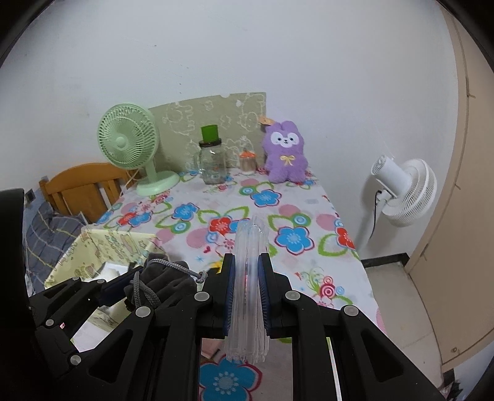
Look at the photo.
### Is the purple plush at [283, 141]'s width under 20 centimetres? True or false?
True.

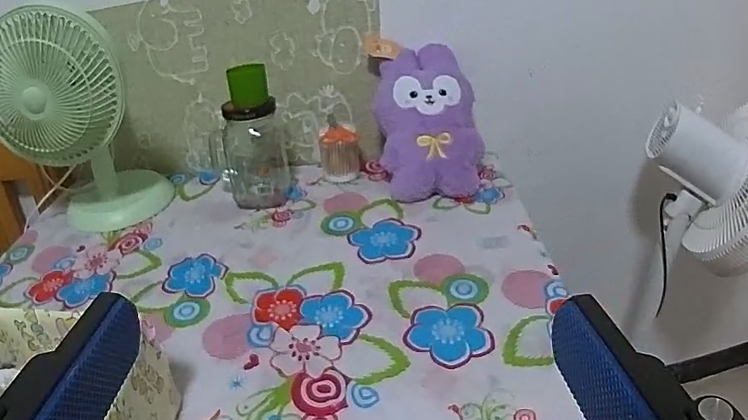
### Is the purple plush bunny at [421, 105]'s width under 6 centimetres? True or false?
False.

